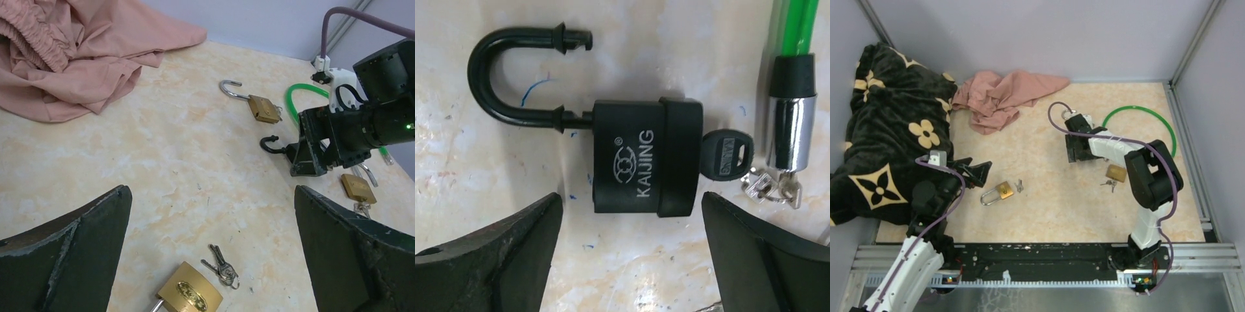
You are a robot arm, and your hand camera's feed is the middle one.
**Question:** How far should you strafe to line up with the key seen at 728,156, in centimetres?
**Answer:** Right 4.6 cm

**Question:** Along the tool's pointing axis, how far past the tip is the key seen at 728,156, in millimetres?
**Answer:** Around 8 mm

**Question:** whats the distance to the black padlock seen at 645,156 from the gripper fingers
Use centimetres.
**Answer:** Around 3.4 cm

